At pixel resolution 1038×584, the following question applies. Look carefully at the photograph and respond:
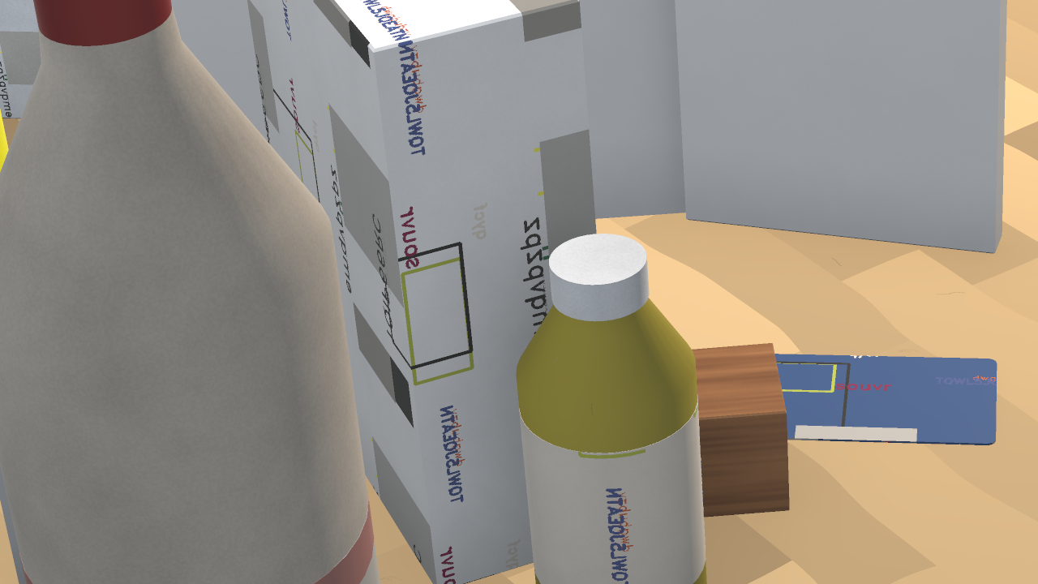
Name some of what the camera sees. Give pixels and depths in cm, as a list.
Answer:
- card (890, 398): 95.5 cm

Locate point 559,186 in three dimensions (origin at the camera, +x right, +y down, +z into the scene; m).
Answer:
(0.013, -0.033, 0.822)

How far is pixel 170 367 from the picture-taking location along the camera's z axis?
1.934ft

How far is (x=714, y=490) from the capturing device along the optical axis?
0.899 meters

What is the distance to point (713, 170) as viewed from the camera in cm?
105.4

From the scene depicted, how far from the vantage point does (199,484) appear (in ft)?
1.992

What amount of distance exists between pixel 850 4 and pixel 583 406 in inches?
10.28

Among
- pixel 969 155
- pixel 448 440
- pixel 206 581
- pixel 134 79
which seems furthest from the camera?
pixel 969 155

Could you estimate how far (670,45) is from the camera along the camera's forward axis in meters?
1.041

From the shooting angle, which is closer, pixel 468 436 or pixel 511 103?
pixel 511 103

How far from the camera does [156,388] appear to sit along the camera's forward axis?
0.592m

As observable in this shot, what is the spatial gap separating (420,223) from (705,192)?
27.4 cm

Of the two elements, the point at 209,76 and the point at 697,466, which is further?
the point at 697,466

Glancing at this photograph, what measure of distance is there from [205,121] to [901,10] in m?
0.454

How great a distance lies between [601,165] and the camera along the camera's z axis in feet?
3.507

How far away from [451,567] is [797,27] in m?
0.265

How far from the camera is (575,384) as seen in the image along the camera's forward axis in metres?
0.804

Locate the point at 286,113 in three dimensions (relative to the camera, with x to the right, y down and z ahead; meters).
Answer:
(-0.080, -0.061, 0.906)
